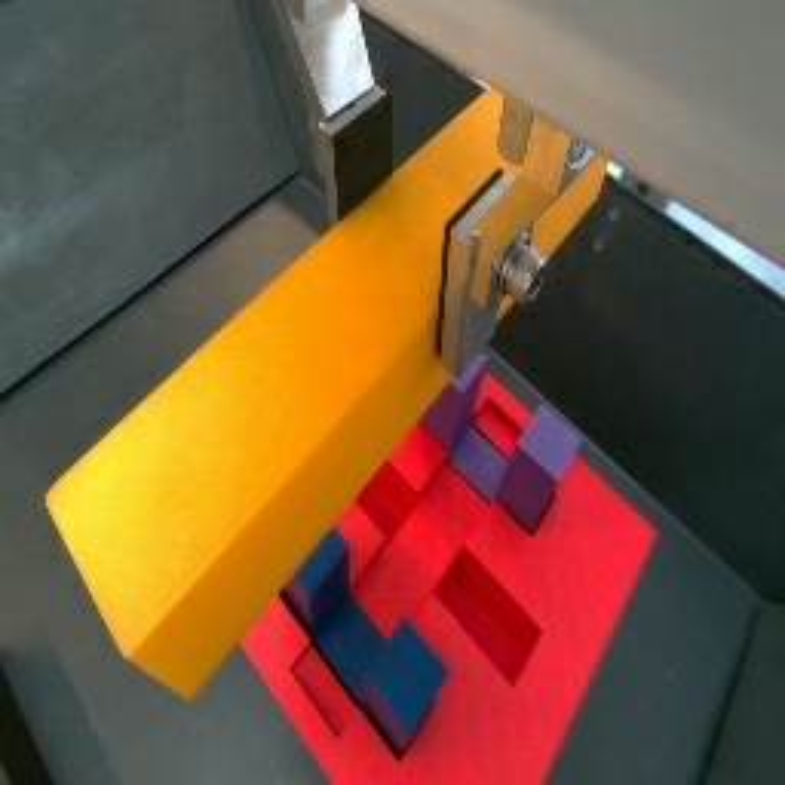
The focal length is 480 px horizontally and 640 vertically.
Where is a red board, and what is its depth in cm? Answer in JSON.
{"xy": [522, 627], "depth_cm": 31.6}
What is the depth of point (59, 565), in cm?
35.3
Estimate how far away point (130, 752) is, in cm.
30.6
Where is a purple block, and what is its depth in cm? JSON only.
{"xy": [476, 458], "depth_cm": 35.8}
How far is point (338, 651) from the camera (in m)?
0.296
